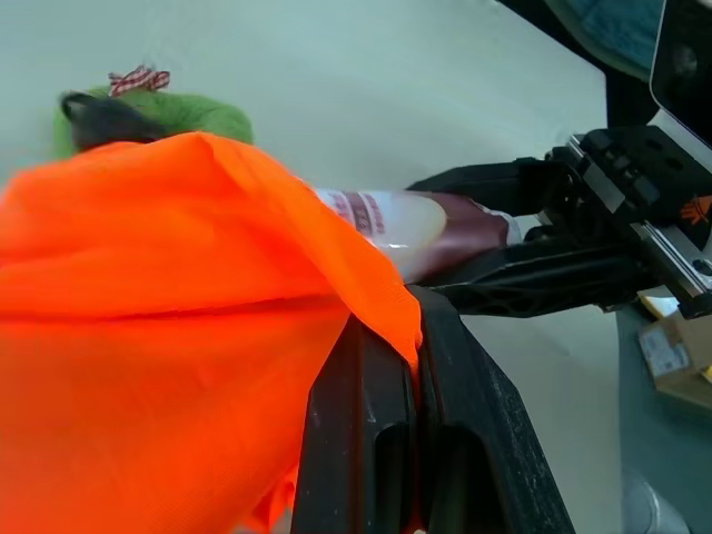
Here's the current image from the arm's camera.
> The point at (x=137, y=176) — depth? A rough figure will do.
Roughly 10cm.
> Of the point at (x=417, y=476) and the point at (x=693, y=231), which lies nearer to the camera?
The point at (x=417, y=476).
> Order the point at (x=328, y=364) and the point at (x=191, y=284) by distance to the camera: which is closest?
The point at (x=328, y=364).
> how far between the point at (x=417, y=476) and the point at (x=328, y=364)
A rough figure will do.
Roughly 2cm.
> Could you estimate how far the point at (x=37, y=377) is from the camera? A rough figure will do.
Roughly 11cm.
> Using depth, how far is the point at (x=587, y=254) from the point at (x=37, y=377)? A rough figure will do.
Roughly 16cm.
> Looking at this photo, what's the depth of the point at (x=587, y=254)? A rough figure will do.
Roughly 14cm.
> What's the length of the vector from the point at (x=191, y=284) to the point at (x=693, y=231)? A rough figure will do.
Roughly 15cm.
